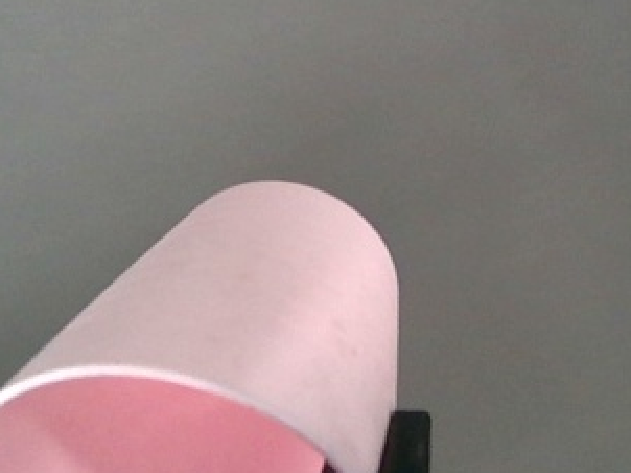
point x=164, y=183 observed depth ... 20.5 inches
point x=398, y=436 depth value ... 5.9 inches
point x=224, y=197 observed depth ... 7.0 inches
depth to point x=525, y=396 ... 22.4 inches
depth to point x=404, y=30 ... 17.9 inches
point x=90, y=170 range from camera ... 20.5 inches
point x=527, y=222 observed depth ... 19.9 inches
